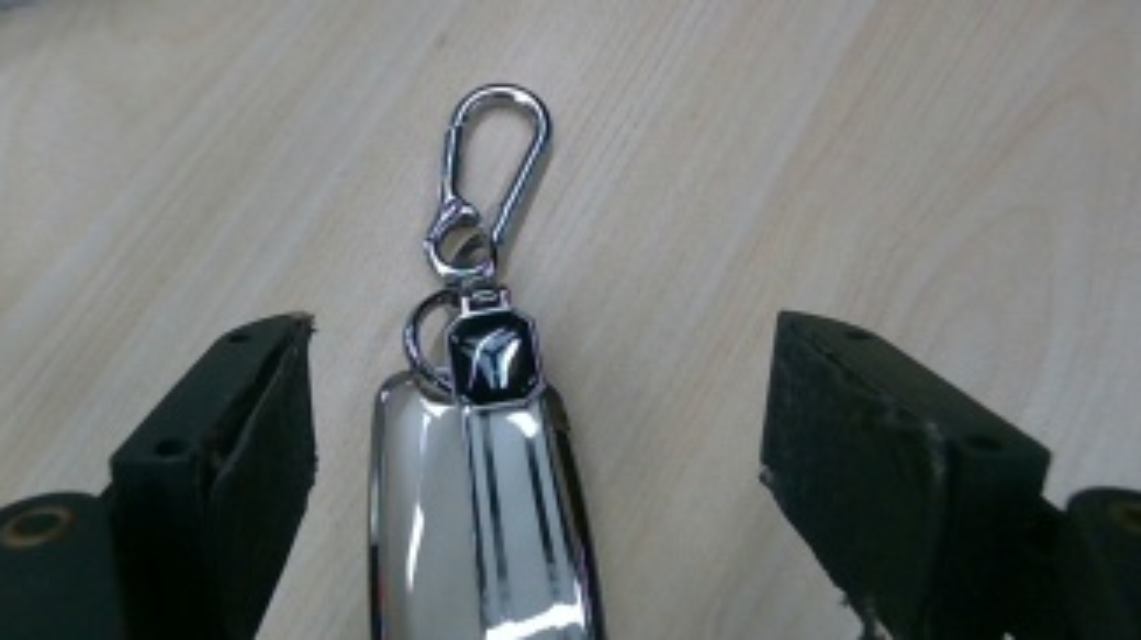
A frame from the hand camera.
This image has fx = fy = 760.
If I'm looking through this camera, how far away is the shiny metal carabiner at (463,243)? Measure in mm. 153 millimeters.
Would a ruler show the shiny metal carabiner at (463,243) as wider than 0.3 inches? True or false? True.
